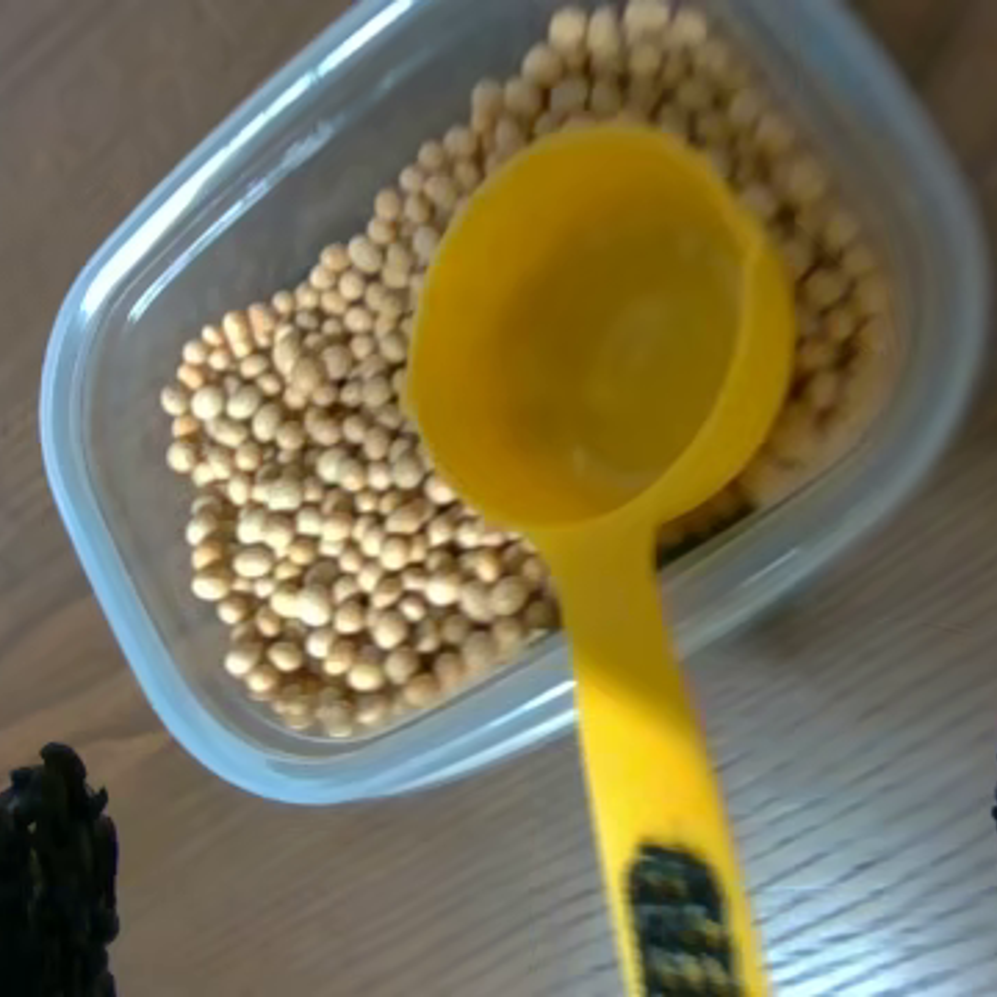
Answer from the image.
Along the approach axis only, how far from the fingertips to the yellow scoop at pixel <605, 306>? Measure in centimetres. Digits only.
8.8
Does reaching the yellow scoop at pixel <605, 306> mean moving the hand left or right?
right
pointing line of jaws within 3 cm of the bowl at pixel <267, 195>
no
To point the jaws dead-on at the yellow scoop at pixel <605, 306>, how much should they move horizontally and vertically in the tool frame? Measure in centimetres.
1.5 to the right and 3.5 up
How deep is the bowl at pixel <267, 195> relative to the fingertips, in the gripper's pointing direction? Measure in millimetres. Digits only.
106
